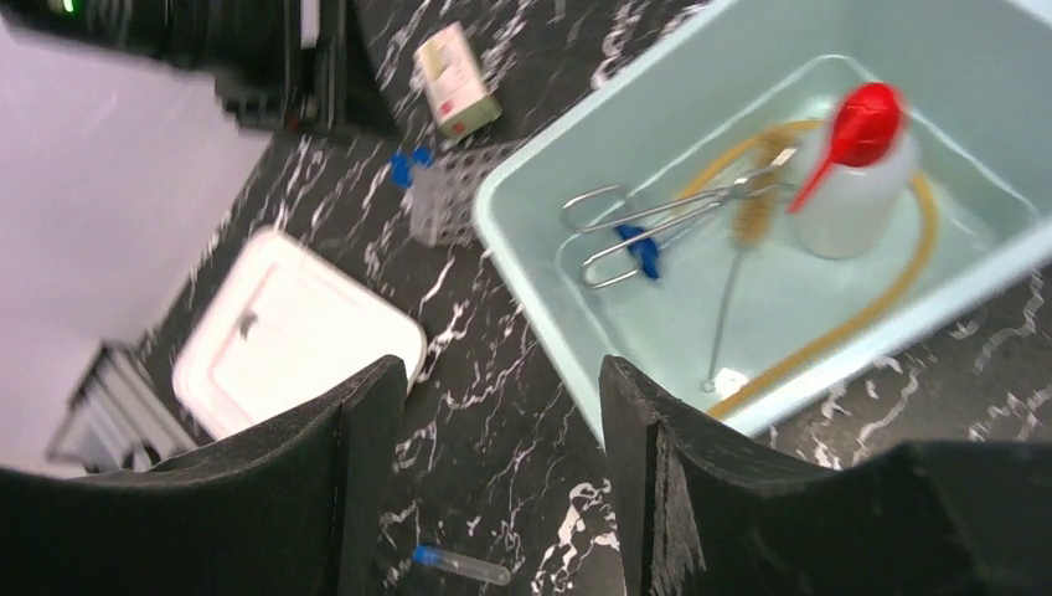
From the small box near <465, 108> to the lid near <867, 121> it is 14.2 inches.
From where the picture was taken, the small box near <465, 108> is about 20.5 inches away.
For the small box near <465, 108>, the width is 2.3 inches.
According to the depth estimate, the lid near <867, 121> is 10.2 inches from the camera.
